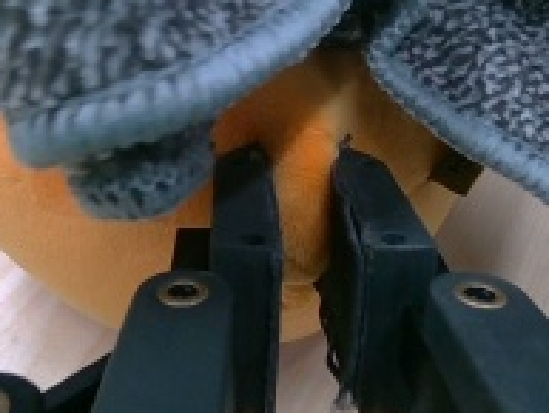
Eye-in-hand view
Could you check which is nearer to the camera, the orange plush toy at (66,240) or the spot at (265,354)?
The spot at (265,354) sits closer.

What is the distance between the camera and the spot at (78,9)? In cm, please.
Roughly 5.9 centimeters.

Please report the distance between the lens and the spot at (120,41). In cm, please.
Close to 6.1 centimeters.

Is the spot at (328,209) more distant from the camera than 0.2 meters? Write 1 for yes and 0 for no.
0

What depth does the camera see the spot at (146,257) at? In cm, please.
About 11.4 centimeters.

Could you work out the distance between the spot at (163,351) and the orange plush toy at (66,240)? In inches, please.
Roughly 2.5 inches in a straight line.

